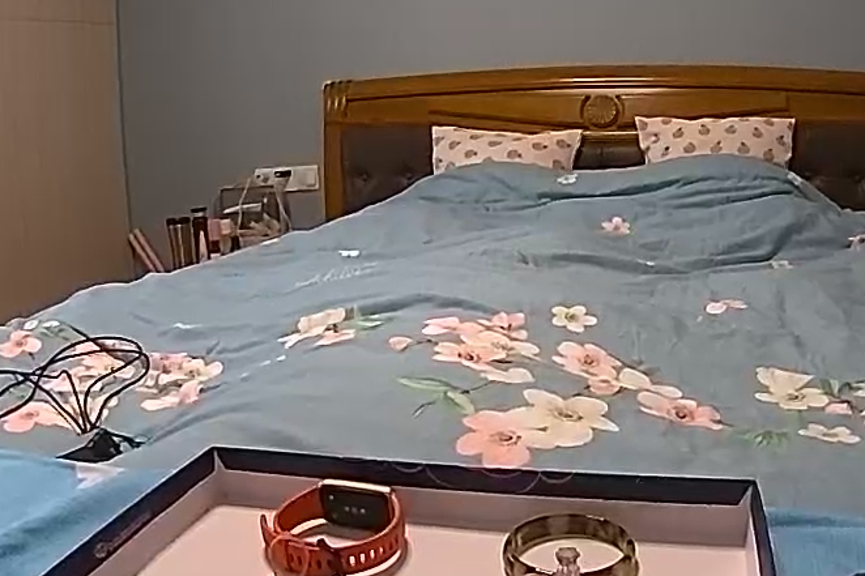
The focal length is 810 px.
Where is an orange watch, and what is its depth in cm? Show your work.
Position in the image: (370, 511)
Endpoints: (267, 557), (402, 509)
Apparent size = sqrt((402 - 267)**2 + (557 - 509)**2) = 143 px
Physical size ~ 7.1 cm
Distance from the camera = focal length * physical size / apparent size = 810 * 7.1 / 143 = 40.2 cm
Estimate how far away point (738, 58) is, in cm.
215.7
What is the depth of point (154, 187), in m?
2.838
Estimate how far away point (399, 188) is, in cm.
242.5
